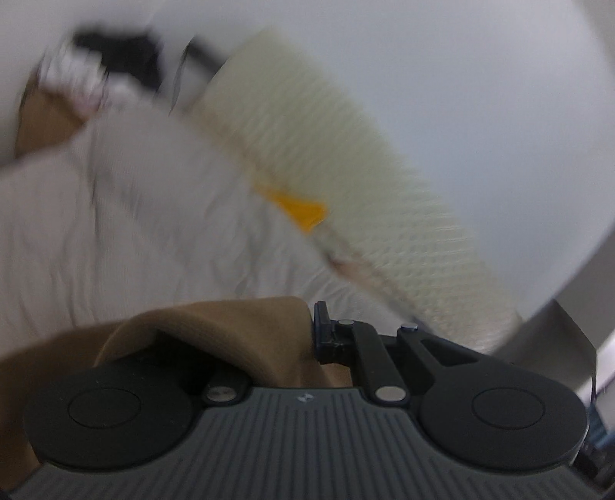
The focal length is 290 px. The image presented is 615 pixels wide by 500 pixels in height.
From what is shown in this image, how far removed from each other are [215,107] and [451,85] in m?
0.94

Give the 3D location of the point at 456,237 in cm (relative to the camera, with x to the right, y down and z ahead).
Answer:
(65.4, -2.0, 115.2)

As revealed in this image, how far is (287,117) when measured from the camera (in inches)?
37.58

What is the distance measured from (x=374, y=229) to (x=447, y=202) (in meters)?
0.37

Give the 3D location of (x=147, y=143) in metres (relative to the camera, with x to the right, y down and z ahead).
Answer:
(-0.446, -0.275, 0.680)

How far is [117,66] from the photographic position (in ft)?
2.38

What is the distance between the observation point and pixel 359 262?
1.14 m

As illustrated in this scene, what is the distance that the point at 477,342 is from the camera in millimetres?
1354

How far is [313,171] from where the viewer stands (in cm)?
101.8

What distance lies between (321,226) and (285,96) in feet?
1.64

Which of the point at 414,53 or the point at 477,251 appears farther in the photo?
the point at 477,251

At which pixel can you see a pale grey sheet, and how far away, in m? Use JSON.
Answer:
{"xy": [135, 231], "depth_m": 0.571}

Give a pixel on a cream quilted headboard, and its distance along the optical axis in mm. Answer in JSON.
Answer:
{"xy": [346, 173], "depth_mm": 1028}

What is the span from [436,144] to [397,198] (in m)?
0.30

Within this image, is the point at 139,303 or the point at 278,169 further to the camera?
the point at 278,169

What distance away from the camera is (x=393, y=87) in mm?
977

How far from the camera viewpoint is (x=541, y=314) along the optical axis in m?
1.32

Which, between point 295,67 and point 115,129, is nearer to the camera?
point 115,129

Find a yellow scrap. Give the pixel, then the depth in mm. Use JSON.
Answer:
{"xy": [304, 212], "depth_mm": 1028}

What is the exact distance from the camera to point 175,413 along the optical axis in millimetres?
50

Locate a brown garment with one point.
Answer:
(231, 327)
